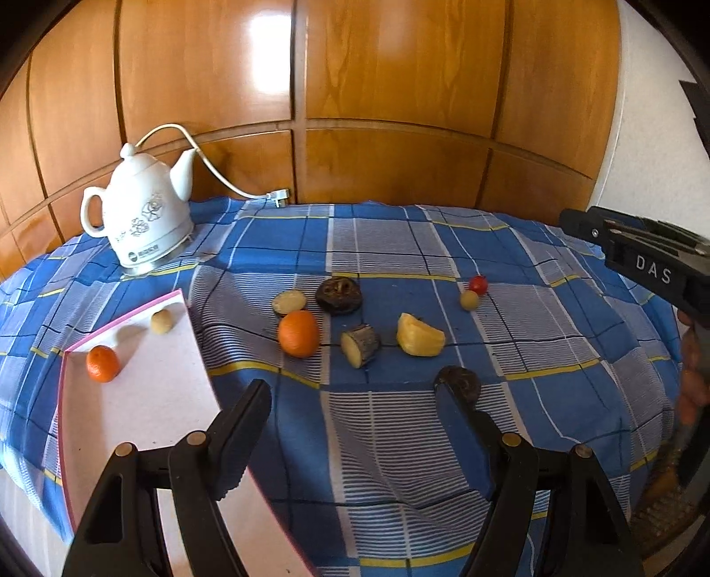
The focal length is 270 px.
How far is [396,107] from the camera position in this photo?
383mm

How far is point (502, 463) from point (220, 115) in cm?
57.1

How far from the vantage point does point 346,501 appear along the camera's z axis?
0.140m

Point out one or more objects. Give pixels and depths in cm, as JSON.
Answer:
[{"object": "small tan fruit", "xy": [161, 322], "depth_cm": 23.7}, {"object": "pale tray", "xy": [146, 390], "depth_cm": 19.8}, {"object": "tangerine", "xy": [298, 333], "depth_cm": 22.7}, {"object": "blue checked cloth", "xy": [400, 249], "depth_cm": 38.7}]

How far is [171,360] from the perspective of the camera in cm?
22.5

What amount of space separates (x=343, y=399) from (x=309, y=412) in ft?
0.132

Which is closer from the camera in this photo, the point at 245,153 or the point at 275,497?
the point at 275,497

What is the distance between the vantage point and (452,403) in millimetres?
94

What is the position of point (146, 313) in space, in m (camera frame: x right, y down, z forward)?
(-0.229, 0.004, 0.240)

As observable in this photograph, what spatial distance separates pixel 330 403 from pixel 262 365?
0.064 m

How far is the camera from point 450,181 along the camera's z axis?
493mm

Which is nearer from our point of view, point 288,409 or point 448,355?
point 288,409

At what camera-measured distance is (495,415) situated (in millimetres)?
208

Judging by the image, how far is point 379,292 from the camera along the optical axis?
1.051 feet

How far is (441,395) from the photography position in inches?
4.21

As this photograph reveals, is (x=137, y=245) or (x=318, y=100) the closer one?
(x=137, y=245)

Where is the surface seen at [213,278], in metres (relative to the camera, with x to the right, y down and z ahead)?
(-0.171, -0.038, 0.303)

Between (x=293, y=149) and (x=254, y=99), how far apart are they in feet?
0.423
